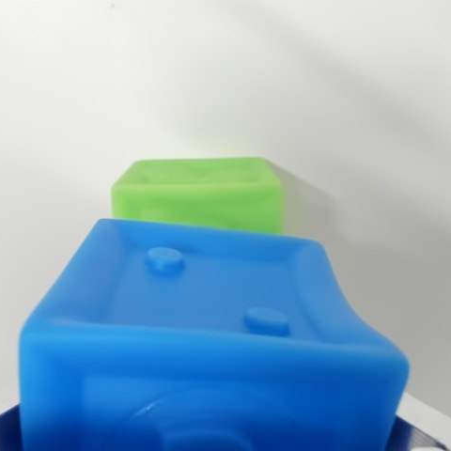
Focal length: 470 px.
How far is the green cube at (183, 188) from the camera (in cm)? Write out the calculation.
True span ≈ 5.3 cm
Opposite edges: (115, 183), (283, 197)
Apparent span = sqrt((283 - 115)^2 + (197 - 183)^2) = 169 px
Distance from the camera = focal length * true span / apparent span = 470 * 5.3 / 169 = 14.7 cm
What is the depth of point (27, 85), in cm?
18.7
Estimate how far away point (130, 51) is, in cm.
18.4
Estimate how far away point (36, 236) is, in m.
0.20
